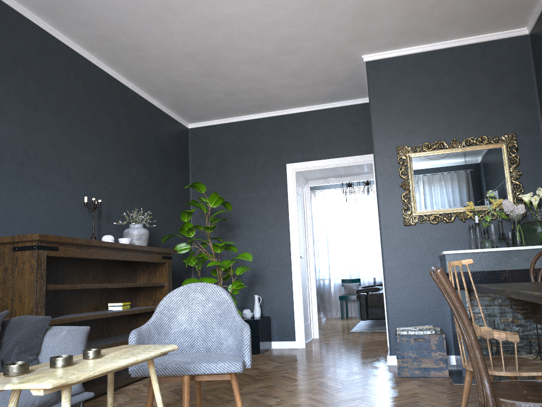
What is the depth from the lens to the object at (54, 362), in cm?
157.3
